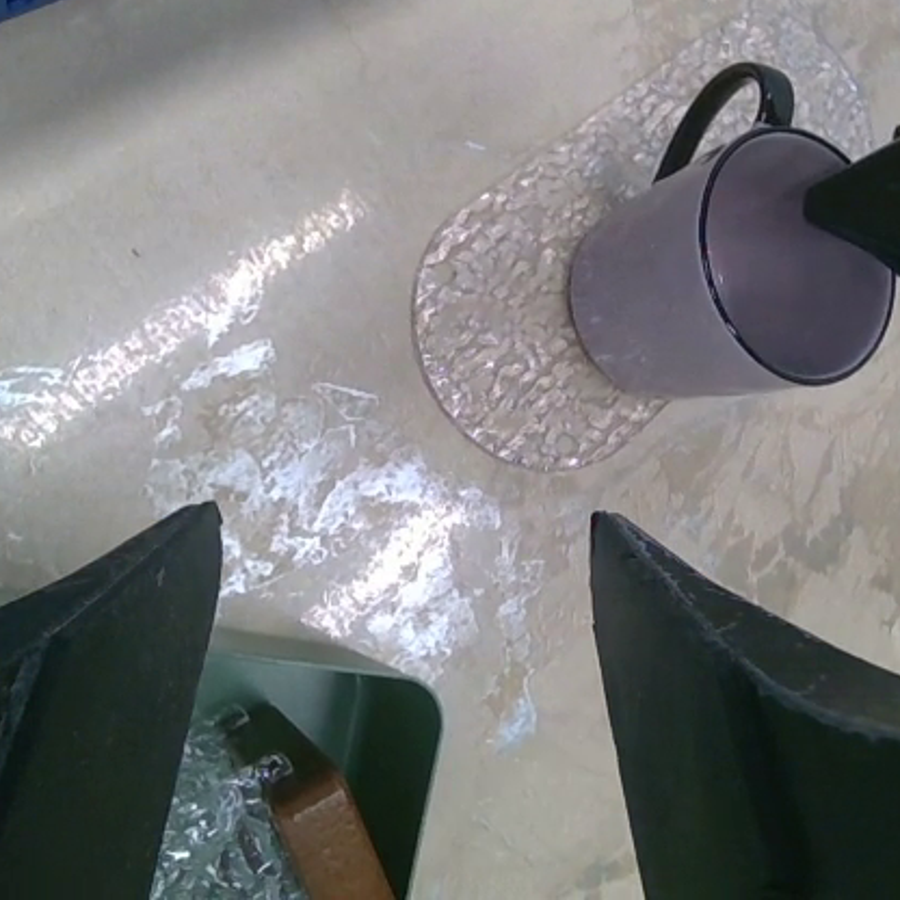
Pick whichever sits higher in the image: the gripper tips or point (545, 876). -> the gripper tips
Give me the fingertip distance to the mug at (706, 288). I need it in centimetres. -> 15.8cm
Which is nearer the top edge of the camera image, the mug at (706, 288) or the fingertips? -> the mug at (706, 288)
